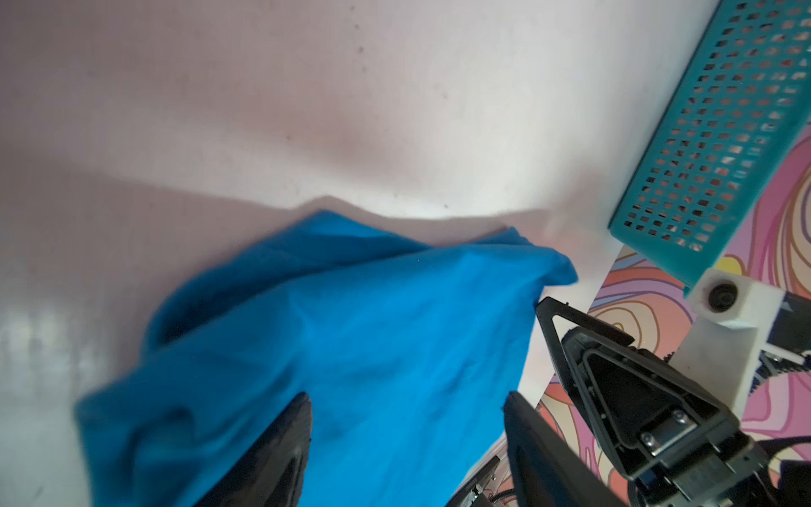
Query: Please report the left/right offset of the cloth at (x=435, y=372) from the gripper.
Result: 0.016 m to the right
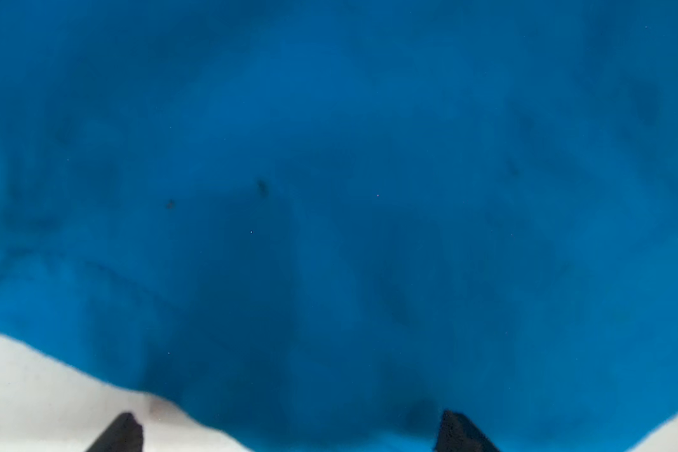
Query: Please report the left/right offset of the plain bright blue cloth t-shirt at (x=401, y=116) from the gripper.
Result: 0.022 m to the right
